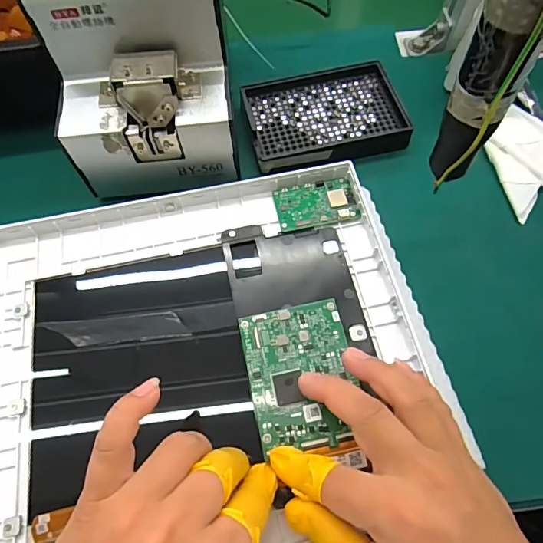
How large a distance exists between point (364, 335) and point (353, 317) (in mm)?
15

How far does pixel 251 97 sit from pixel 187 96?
4.08 inches

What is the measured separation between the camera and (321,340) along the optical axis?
292 mm

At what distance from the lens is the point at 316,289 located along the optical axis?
0.311m

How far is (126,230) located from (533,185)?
340 millimetres

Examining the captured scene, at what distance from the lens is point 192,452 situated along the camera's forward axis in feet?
0.696

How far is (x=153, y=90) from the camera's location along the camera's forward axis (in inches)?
11.63

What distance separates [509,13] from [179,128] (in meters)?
0.208

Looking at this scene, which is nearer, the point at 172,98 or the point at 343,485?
the point at 343,485

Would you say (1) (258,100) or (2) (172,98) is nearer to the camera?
(2) (172,98)

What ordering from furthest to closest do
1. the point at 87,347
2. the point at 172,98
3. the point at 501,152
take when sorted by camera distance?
the point at 87,347
the point at 501,152
the point at 172,98

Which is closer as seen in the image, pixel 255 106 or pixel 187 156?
pixel 187 156

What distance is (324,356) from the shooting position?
0.288 m

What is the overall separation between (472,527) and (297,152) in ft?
0.955

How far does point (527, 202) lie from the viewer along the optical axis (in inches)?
14.11

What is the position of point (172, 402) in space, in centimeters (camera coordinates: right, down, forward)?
(-25.6, 34.0, 111.4)

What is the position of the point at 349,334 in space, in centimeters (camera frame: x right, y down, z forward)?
(5.4, 4.4, 29.9)

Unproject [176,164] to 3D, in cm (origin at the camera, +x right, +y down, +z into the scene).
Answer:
(-7.5, -8.5, 34.0)

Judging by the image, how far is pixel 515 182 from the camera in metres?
0.365

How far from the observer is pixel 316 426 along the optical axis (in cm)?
26.9

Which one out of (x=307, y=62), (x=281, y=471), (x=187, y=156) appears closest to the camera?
(x=281, y=471)

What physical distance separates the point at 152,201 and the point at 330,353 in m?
0.182

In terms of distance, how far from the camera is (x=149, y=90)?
0.295 metres
